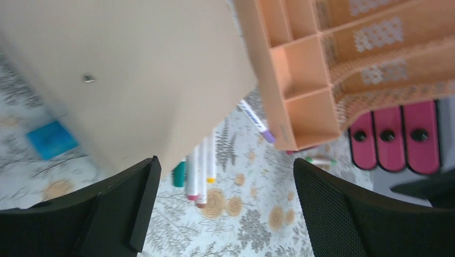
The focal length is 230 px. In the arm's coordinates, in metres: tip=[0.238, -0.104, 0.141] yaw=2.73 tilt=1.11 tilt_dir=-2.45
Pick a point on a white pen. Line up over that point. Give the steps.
White pen: at (243, 106)
Spot straight below the gripper: (157, 154)
Gap right in the image ≈ 0.148 m
Gap up in the image ≈ 0.066 m
Image right, in the arm's axes = (cos(yaw), sin(yaw)) = (cos(2.73), sin(2.73)) = (-0.916, 0.400)
Image up, in the arm's axes = (-sin(yaw), cos(yaw)) = (-0.400, -0.916)
Move = gap right × image right + gap up × image up = 0.148 × (-0.916, 0.400) + 0.066 × (-0.400, -0.916) = (-0.162, -0.001) m
Goal = tip + move = (0.238, -0.104) + (-0.162, -0.001) = (0.076, -0.105) m
Distance to move = √((-0.162)² + (-0.001)²) = 0.162 m
Lined up before moving (within 0.02 m)? 0.162 ≥ 0.02, so no
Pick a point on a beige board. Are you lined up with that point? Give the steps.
Beige board: at (158, 48)
Spot straight below the gripper: (157, 154)
Gap right in the image ≈ 0.000 m
Gap up in the image ≈ 0.106 m
Image right, in the arm's axes = (cos(yaw), sin(yaw)) = (cos(2.73), sin(2.73)) = (-0.916, 0.400)
Image up, in the arm's axes = (-sin(yaw), cos(yaw)) = (-0.400, -0.916)
Move = gap right × image right + gap up × image up = 0.000 × (-0.916, 0.400) + 0.106 × (-0.400, -0.916) = (-0.042, -0.097) m
Goal = tip + move = (0.238, -0.104) + (-0.042, -0.097) = (0.196, -0.201) m
Distance to move = √((-0.042)² + (-0.097)²) = 0.106 m
Lined up (within 0.02 m)? 0.106 ≥ 0.02, so no
